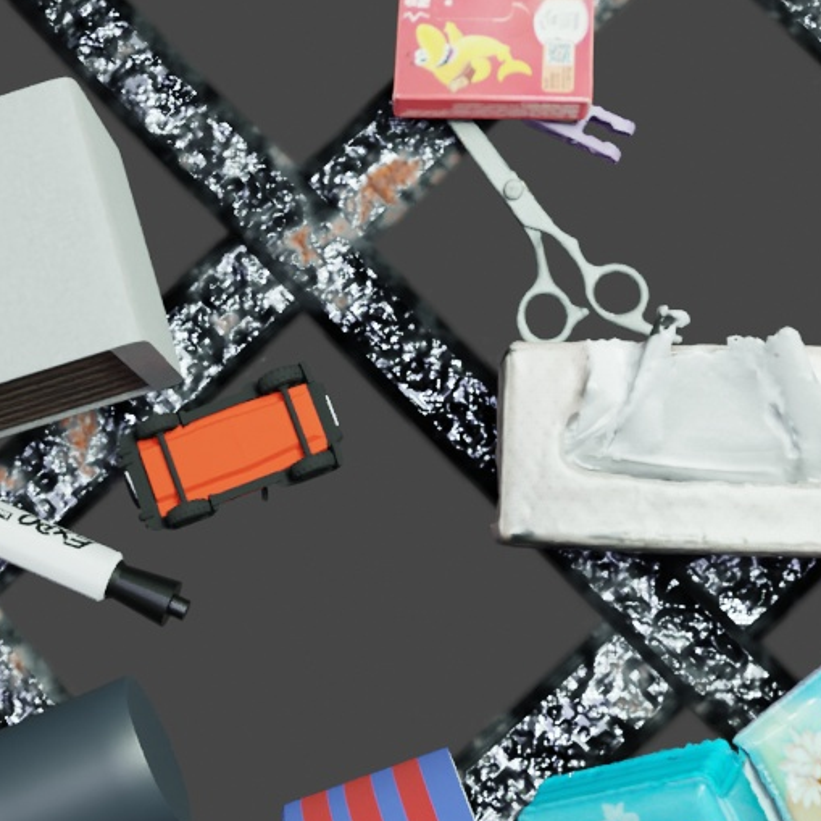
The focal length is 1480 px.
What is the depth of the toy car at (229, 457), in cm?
67.1
